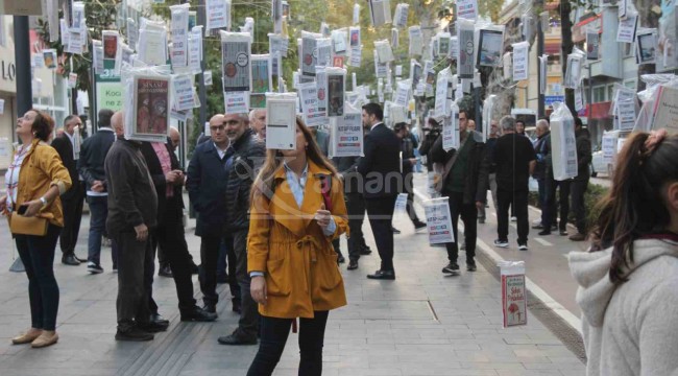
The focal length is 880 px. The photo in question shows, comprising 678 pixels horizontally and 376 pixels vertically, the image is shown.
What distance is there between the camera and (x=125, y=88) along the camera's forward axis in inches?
279

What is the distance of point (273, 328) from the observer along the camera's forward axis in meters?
4.79

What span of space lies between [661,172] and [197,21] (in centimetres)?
1867

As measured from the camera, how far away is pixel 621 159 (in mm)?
2469

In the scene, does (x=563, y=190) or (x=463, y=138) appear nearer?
(x=463, y=138)

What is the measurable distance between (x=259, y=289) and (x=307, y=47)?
8.63 m

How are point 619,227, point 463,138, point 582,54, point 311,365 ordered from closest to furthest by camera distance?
point 619,227, point 311,365, point 463,138, point 582,54

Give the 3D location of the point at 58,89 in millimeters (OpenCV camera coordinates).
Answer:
(-15448, -5437, 48469)

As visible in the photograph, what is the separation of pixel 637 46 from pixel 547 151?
15.2 ft

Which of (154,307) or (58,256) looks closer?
(154,307)

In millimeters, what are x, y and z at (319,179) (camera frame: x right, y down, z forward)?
(-109, -50, 4980)

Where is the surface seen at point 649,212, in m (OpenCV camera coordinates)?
(0.85, 0.07, 2.41)

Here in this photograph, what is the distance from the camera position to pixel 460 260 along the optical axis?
12625 mm

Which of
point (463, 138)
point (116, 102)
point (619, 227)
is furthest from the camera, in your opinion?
point (116, 102)

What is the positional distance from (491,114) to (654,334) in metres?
21.4

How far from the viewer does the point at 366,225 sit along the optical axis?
1786cm

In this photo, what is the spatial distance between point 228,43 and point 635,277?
9620mm

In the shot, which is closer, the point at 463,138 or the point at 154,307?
the point at 154,307

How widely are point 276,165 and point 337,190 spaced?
1.23 ft

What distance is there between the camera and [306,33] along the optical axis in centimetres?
1293

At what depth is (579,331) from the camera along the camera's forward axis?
25.8 ft

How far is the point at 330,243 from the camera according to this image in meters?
4.95

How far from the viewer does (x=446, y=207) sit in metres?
10.1
